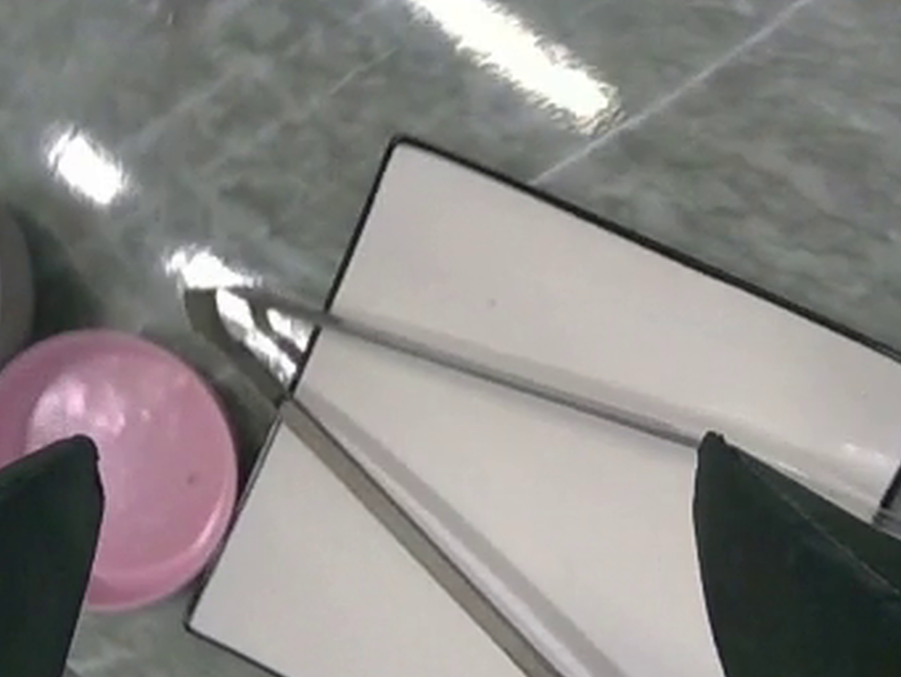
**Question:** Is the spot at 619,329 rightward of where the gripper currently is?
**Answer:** Yes.

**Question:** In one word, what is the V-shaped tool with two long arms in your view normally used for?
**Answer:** Gripping

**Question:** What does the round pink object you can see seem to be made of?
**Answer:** Smooth, glossy plastic

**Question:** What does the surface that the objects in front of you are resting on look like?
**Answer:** It is a shiny, grey-green surface with a marbled pattern and pale streaks.

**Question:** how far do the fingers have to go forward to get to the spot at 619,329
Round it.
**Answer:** Approximately 0.16 m.

